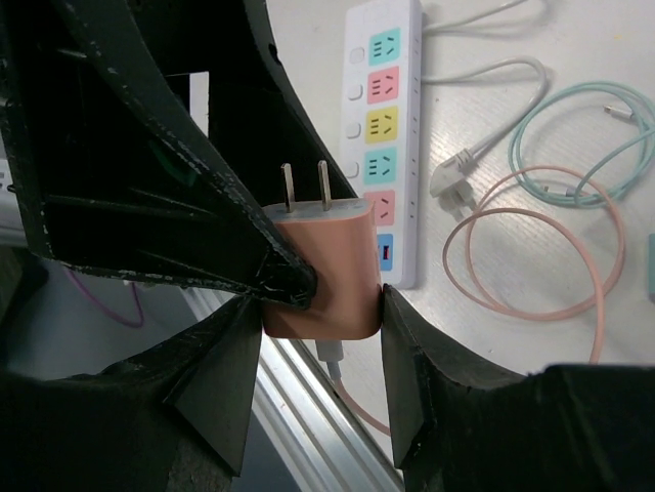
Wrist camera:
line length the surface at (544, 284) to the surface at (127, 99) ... 328 mm
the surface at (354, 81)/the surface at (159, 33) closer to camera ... The surface at (159, 33)
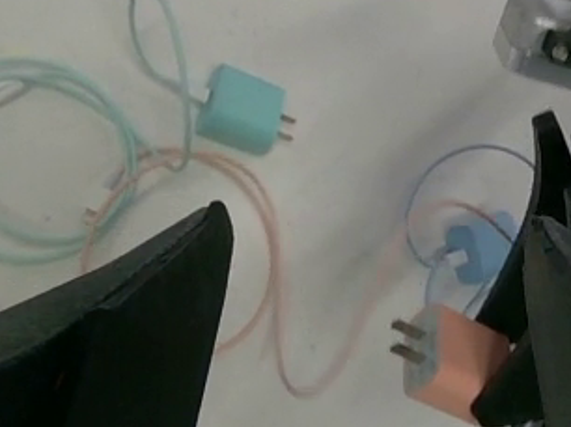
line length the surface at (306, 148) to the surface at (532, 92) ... 240 mm
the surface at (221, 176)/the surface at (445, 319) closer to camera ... The surface at (445, 319)
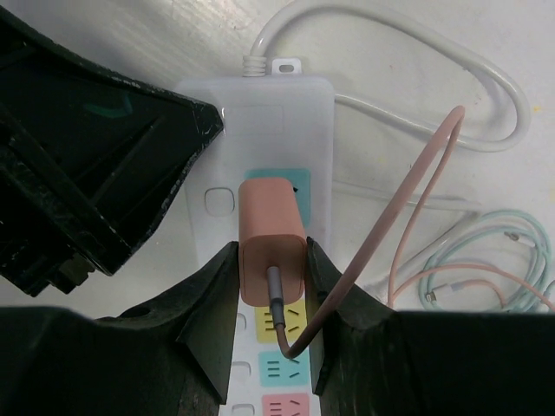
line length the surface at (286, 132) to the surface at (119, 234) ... 89 mm
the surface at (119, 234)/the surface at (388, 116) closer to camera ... The surface at (119, 234)
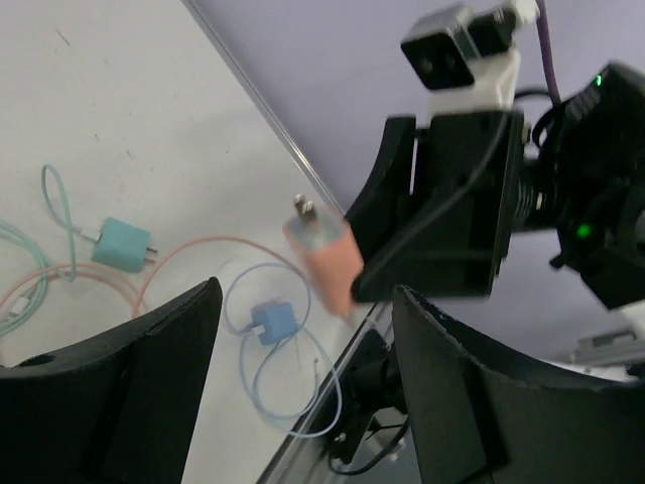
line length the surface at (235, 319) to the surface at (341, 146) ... 389 mm
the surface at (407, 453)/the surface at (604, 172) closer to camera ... The surface at (604, 172)
